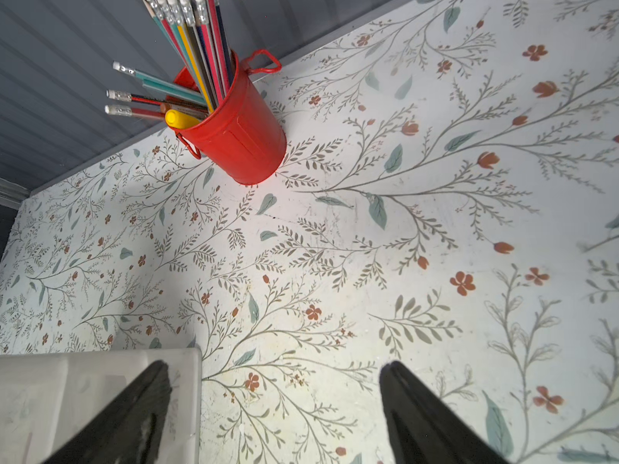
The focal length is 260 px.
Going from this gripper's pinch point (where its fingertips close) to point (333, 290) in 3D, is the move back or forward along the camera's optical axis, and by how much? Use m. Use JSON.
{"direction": "forward", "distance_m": 0.163}

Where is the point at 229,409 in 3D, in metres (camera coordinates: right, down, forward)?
(-0.082, 0.167, 0.257)

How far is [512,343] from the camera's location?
20.5 cm

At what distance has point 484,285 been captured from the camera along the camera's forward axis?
0.220 m

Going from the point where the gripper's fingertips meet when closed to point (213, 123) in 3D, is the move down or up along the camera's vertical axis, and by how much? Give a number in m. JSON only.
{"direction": "up", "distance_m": 0.145}

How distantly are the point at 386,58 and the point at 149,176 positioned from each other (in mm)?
396

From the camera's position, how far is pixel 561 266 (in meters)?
0.209

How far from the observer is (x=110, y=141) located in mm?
522

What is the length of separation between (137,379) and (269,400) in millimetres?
199

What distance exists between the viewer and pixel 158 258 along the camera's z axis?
0.355 m

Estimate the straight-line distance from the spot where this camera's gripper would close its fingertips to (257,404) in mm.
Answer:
192

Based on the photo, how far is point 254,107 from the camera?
0.264 m

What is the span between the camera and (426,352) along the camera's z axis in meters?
0.220

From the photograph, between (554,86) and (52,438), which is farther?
(554,86)

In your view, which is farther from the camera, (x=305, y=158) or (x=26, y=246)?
(x=26, y=246)

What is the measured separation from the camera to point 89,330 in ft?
1.181

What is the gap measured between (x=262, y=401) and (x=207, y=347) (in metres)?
0.086

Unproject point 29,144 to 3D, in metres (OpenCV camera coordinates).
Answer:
(-0.617, -0.179, 0.496)

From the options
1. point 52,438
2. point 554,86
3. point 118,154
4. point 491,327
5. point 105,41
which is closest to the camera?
point 52,438

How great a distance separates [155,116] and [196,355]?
0.782ft

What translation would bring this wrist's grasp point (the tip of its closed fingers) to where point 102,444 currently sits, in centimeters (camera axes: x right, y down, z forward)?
(-3.7, -0.2, -3.9)

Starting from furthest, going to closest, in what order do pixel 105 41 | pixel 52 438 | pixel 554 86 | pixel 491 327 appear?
pixel 105 41, pixel 554 86, pixel 491 327, pixel 52 438

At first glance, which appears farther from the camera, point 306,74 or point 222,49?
point 306,74

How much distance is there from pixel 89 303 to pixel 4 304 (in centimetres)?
29.7

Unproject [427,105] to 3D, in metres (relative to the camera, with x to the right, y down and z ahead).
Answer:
(0.119, -0.122, 0.284)

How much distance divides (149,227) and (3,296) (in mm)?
438

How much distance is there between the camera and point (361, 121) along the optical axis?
0.306m
